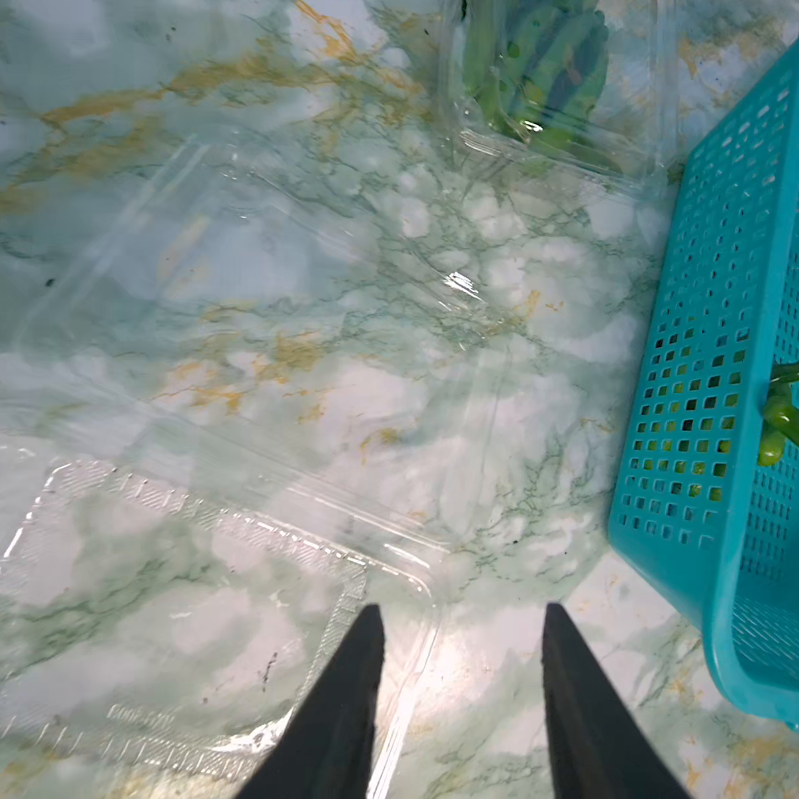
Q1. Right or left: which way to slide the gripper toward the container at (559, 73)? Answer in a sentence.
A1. From the hand's current position, the container at (559, 73) is to the right.

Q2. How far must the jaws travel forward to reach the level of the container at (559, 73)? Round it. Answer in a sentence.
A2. Ignoring sideways offset, the container at (559, 73) is ahead of the fingertips along the gripper's axis by 23 cm.

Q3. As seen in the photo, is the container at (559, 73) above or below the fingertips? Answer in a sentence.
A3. In the photo, the container at (559, 73) is above the fingertips.

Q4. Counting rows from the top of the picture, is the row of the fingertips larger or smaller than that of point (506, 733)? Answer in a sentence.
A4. The row number is smaller for the fingertips.

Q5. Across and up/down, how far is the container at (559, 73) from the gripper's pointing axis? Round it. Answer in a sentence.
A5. In the gripper's frame, pointing the fingers straight at the container at (559, 73) calls for a shift of 6 cm to the right and 12 cm up.

